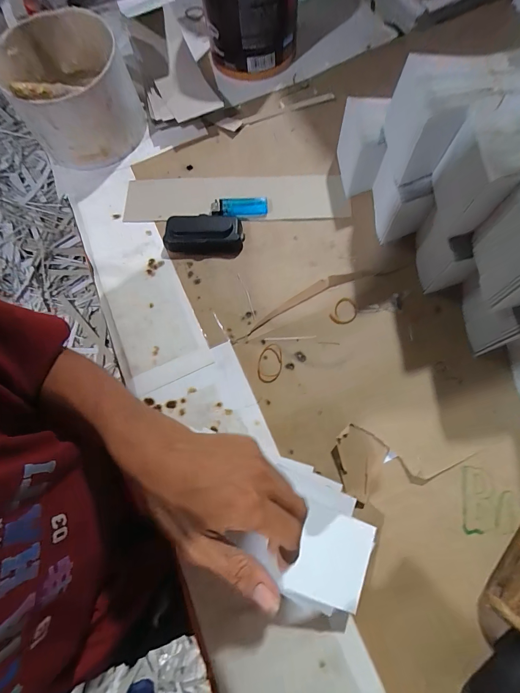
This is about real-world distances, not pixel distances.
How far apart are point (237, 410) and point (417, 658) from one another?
28.7 centimetres

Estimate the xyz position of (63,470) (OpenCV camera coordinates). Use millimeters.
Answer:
(-178, 113, 285)

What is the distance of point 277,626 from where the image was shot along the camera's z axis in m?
0.312

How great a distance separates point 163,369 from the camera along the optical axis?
392mm

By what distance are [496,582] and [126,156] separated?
70.3cm

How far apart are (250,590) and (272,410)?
0.187 metres

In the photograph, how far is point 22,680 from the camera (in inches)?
9.13

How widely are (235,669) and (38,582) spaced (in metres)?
0.205

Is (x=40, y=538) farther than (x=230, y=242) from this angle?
No

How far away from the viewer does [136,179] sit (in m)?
0.486

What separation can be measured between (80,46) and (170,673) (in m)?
1.441

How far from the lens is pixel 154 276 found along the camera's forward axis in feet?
1.421

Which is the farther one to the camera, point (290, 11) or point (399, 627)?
point (290, 11)

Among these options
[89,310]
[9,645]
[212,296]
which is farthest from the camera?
[89,310]

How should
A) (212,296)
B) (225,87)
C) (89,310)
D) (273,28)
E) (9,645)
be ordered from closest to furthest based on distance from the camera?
(9,645) < (212,296) < (273,28) < (225,87) < (89,310)

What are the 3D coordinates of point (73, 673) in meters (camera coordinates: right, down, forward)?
(-0.199, 0.350, 0.336)

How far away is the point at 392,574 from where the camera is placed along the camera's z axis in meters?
0.320

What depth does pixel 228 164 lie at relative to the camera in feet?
1.561

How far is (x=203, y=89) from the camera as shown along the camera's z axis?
49.5 cm

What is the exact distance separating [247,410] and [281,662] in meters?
0.242

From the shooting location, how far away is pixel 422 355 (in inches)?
15.12

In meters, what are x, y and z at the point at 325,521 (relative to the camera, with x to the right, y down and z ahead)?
(0.063, 0.169, 0.305)

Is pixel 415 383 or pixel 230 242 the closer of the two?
pixel 415 383
